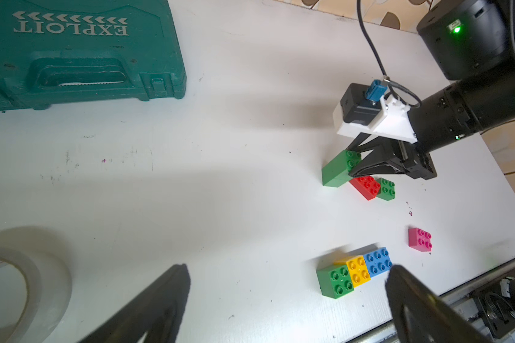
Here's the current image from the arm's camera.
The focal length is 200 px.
With a dark bar growing down from the image's top, would the yellow brick at 354,262 stay uncovered longer than the small green brick at 387,194?
Answer:
Yes
If y coordinates were measured upward from the bottom edge of the photo, which of the yellow brick at 354,262 or the small green brick at 387,194 would have the larger y?
Answer:
The small green brick
To get the small green brick at 387,194 out of the picture by the longest sideways route, do I slide it right or left?
Answer:
Left
If I slice the image with a vertical cut through the gripper, which piece, right or left, would not contain the yellow brick at 354,262?
Answer:
Left
In the unaltered camera image, is the small green brick at 387,194 to the left or right of the gripper?
Answer:
Right
